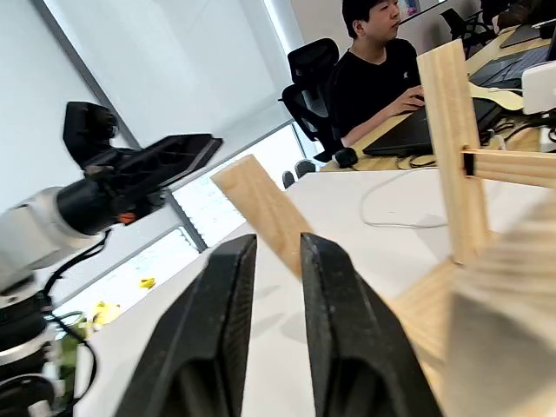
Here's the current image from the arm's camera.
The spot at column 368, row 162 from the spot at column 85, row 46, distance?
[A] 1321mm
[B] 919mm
[A]
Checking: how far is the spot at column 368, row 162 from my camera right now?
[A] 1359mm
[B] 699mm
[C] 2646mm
[B]
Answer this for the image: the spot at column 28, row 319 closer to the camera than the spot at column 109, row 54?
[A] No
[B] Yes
[B]
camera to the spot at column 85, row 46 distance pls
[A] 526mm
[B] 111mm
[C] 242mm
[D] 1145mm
[D]
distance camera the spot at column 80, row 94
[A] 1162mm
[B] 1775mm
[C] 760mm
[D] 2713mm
[A]
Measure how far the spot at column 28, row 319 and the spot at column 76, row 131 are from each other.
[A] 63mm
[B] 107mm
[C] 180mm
[C]
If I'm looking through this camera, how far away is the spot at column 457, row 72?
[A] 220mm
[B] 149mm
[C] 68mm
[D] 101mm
[A]
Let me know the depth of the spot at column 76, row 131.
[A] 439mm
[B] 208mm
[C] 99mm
[B]
